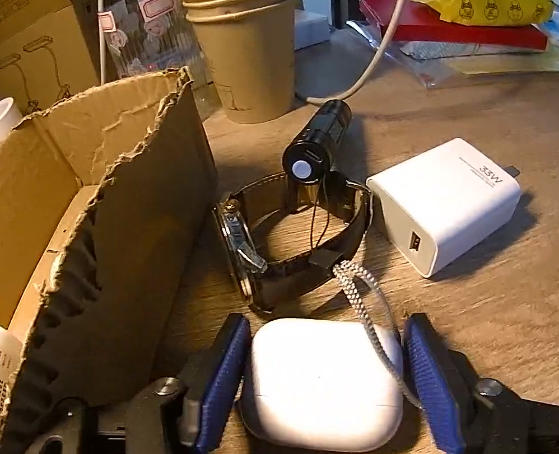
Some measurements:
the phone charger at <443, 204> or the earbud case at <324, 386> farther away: the phone charger
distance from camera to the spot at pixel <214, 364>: 9.1cm
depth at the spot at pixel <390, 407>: 8.8cm
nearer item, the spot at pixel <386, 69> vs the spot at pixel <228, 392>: the spot at pixel <228, 392>
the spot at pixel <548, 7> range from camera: 20.7cm
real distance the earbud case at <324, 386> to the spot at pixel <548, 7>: 37.6cm
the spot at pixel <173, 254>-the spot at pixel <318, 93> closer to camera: the spot at pixel <173, 254>
